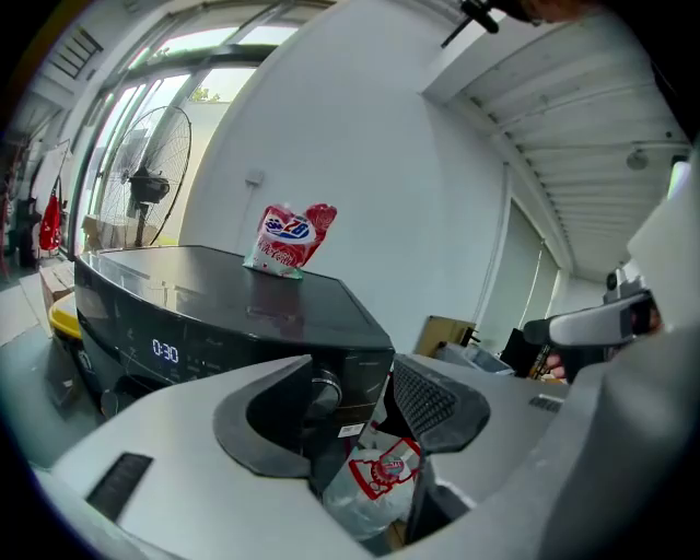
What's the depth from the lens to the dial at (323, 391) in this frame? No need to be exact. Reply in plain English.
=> About 16 centimetres from the camera.
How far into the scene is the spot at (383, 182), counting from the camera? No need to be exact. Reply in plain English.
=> Depth: 91 centimetres.
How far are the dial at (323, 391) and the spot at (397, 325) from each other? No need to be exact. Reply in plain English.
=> approx 103 centimetres
